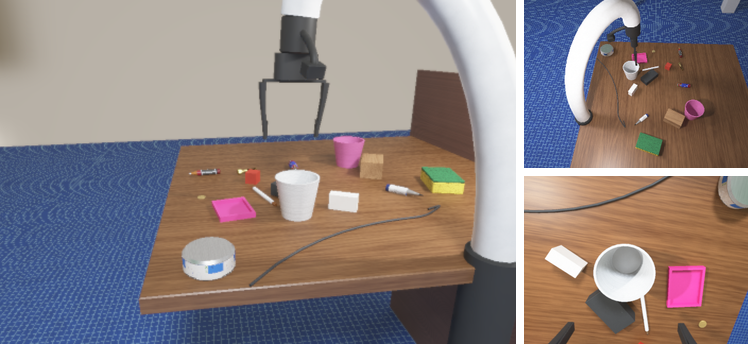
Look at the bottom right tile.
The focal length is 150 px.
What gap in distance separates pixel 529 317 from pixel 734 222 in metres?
0.48

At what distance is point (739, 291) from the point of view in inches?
12.89

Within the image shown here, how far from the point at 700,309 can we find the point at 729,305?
0.231ft

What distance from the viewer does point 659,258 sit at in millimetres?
302

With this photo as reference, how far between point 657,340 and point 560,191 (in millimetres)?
383

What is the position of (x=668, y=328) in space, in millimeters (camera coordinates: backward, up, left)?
(-348, -164, -78)

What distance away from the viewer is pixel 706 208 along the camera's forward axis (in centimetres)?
27.7

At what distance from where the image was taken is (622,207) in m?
0.27

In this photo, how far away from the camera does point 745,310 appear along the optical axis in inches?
52.02

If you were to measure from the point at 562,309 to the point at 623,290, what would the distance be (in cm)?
16.9

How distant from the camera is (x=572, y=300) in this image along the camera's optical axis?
12.66 inches

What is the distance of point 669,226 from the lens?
285 millimetres

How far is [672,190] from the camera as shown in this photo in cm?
26.8

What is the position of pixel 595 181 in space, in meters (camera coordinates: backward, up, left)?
(-0.261, 0.140, 0.072)

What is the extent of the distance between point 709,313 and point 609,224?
0.30 meters

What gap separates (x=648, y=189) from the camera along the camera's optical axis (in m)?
0.27

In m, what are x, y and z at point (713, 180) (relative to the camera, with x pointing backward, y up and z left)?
(-0.264, 0.149, -0.144)
